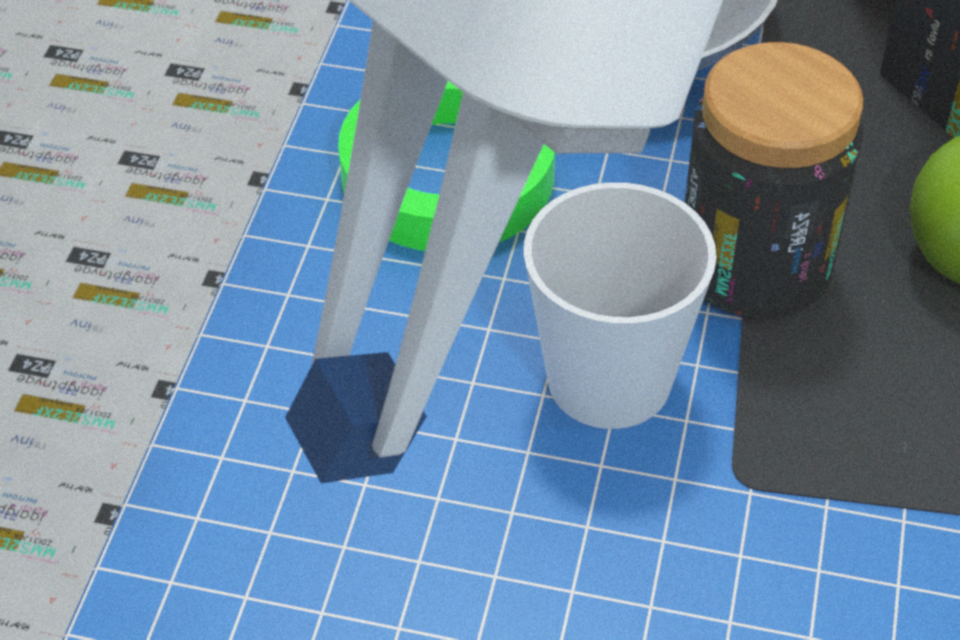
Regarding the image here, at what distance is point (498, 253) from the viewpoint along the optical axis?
825 millimetres

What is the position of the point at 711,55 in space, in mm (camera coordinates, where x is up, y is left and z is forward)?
(133, -117, 859)

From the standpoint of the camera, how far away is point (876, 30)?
0.928 metres

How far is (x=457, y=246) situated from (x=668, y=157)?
520 millimetres

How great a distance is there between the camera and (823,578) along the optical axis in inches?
27.72

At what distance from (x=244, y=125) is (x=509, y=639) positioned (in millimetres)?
1463

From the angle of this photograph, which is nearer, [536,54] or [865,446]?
[536,54]

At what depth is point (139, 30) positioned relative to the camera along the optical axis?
2190 mm

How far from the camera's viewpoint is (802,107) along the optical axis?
0.722m

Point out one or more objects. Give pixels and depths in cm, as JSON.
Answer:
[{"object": "jar", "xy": [774, 174], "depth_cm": 72.1}, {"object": "block", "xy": [344, 416], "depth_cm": 39.0}]

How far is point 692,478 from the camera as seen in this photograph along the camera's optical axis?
2.420ft

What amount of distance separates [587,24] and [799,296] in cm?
48.8

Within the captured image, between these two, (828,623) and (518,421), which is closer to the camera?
(828,623)

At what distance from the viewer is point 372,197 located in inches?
15.26

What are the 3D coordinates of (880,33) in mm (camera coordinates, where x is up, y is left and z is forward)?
(156, -218, 927)

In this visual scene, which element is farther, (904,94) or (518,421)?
(904,94)

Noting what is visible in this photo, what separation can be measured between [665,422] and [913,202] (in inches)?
6.24

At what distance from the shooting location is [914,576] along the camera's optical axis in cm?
70.4
